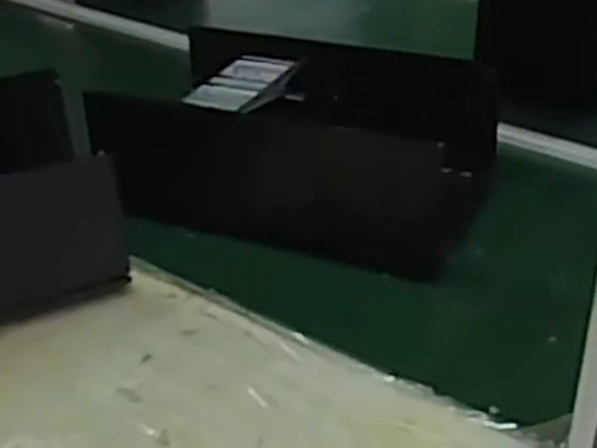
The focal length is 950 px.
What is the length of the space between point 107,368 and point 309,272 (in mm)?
225

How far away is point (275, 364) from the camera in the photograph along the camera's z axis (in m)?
0.717

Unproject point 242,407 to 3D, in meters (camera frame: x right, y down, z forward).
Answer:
(-0.040, 0.132, 0.683)

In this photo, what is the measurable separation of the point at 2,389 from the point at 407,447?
12.11 inches

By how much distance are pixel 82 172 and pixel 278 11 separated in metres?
0.967

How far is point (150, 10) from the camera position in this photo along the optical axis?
1.614 m

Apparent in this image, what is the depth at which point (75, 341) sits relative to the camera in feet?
2.514

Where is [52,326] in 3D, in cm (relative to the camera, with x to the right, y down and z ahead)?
(-20.2, 8.5, 78.8)

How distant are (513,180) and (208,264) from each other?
1.017 feet

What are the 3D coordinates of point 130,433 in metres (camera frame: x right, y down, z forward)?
(-0.118, 0.148, 0.668)

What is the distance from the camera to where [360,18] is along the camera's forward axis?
5.475 ft

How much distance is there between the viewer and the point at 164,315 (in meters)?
0.783

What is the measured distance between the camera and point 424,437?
0.647m

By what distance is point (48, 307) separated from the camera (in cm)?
79.6

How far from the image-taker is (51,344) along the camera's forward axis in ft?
2.519

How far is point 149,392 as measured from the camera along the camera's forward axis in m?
0.703

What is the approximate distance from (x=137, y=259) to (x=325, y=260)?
172 millimetres
